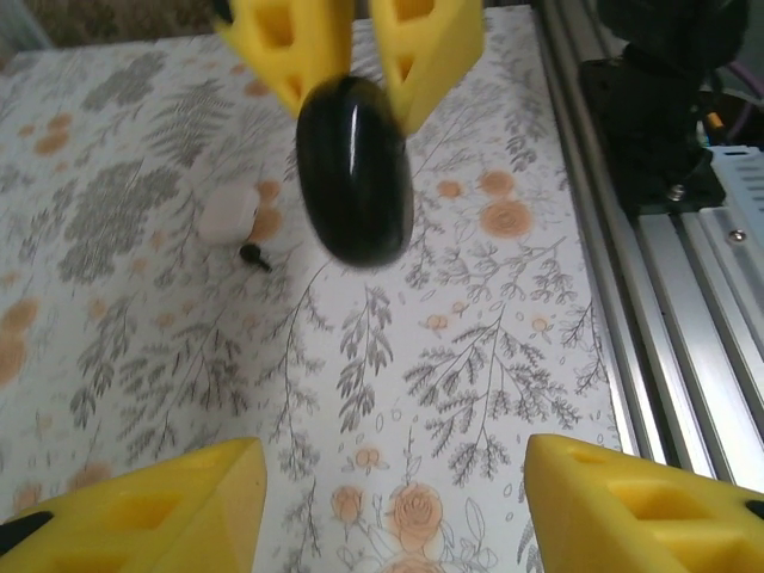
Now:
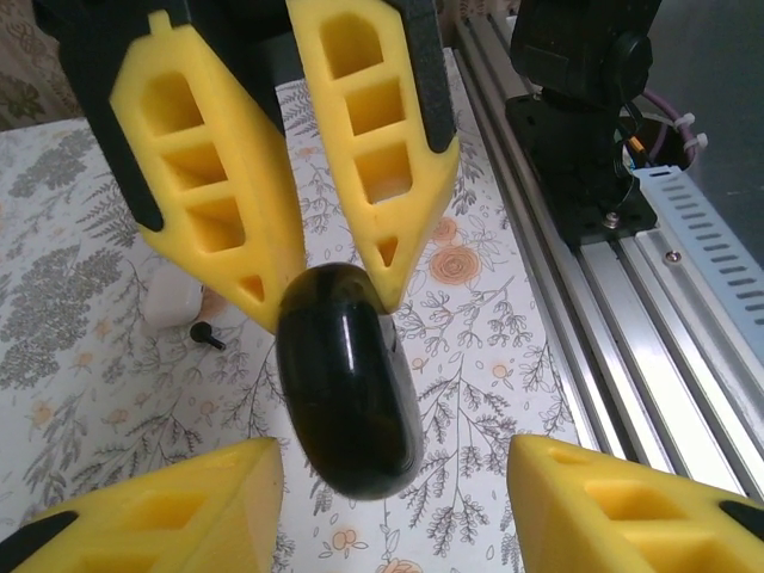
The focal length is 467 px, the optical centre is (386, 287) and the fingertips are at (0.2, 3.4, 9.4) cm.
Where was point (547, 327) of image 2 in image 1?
[593, 290]
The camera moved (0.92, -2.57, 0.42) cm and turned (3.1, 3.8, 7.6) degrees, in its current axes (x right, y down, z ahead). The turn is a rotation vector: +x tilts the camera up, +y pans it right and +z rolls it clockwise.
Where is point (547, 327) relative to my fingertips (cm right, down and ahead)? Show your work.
In image 1: (593, 290)
Lens distortion: small
With the camera's turn undone = (593, 290) rotated by (-3.1, -3.8, -7.6) degrees = (557, 290)
Parallax in y = 290 - 327 = -37 px
Pixels from centre = 290 - 287 = 3 px
Depth = (focal length * move down - pixels from centre * move ahead) / parallax = (467 * (-2.57) - 3 * 0.42) / (-37) = (-1200.19 - 1.26) / (-37) = -1201.45 / (-37) = 32.5 cm
Right of the camera = (x - centre x) * depth / focal length = (547 - 386) * 32.5 / 467 = 11.2 cm
Down from the camera = (y - centre y) * depth / focal length = (327 - 287) * 32.5 / 467 = 2.8 cm
From the fingertips = (right, down, depth) - fingertips = (11.2, 2.8, 32.5) - (0.2, 3.4, 9.4) = (11.0, -0.6, 23.1) cm
Between the fingers? no
